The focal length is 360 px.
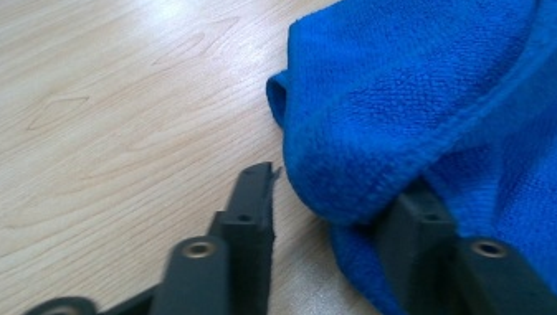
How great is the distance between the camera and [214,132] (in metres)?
0.162

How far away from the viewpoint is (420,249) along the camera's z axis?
0.236 ft

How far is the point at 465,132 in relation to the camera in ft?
0.268

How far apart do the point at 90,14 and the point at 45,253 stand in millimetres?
177

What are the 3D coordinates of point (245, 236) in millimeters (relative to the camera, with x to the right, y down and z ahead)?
(-7, 16, 74)

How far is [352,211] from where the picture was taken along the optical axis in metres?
0.085

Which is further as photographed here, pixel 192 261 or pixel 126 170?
pixel 126 170

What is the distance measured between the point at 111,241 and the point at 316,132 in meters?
0.092

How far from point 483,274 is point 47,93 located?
0.214 m

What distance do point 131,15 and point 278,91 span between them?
142 mm

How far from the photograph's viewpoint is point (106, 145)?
163 millimetres

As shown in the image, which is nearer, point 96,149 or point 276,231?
point 276,231

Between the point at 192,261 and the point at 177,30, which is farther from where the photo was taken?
the point at 177,30

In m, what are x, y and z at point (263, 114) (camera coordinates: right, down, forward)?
(-0.007, -0.020, 0.167)

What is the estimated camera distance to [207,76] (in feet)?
0.619

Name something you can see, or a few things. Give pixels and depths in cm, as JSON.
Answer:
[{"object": "cloth", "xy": [471, 98], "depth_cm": 8.5}]

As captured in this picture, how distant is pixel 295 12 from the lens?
0.728 feet

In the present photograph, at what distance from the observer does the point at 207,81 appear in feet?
0.610
